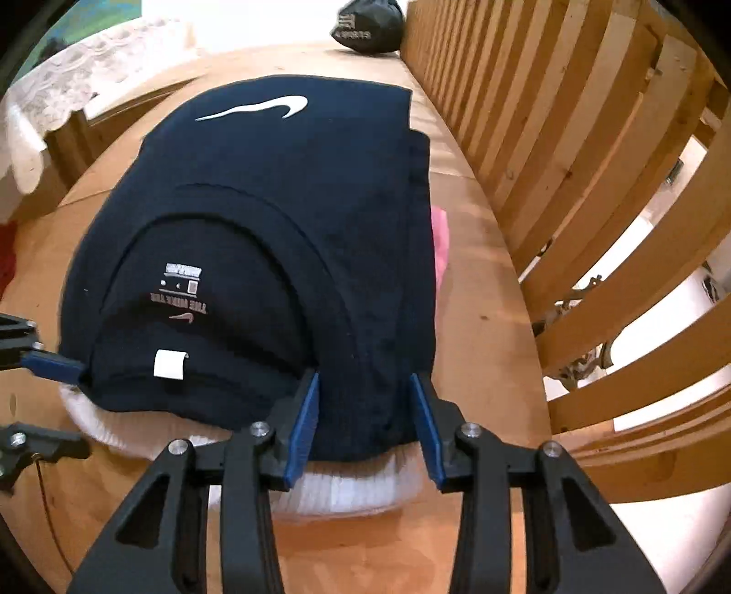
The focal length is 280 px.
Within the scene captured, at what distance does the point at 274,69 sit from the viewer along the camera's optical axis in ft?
1.497

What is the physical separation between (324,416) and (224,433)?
5.8 centimetres

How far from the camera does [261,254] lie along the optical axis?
0.113 meters

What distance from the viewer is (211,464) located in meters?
0.058

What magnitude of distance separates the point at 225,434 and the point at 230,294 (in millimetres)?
72

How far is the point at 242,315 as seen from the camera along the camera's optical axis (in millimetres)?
109

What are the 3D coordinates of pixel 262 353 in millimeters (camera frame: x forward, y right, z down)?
(113, -45, 22)

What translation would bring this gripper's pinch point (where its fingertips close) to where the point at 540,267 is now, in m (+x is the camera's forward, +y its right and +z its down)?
(0.060, 0.135, -0.064)

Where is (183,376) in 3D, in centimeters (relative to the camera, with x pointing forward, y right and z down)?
(10.6, -8.5, 3.4)

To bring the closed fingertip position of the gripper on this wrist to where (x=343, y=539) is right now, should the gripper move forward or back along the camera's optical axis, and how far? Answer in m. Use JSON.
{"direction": "back", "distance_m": 0.028}

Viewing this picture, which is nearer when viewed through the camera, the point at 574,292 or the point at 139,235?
the point at 139,235

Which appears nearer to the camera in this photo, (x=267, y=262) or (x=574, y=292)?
(x=267, y=262)

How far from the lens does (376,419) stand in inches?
4.39

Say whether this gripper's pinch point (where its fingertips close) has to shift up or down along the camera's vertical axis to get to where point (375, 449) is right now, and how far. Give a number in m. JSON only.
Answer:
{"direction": "down", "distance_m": 0.028}

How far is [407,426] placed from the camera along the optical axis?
0.119 m

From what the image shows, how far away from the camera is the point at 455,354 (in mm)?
158

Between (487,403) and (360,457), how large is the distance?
0.261 ft

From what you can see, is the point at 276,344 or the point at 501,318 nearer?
the point at 276,344

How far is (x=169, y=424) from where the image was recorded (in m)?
0.115

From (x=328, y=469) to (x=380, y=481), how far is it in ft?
0.087

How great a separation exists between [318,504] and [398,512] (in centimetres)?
4.0

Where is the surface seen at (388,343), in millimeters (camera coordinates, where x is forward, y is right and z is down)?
(122, 9, 18)

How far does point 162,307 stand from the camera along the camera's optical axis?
10.7 centimetres

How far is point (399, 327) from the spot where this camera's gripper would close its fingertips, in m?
0.028

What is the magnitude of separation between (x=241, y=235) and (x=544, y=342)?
0.200 meters
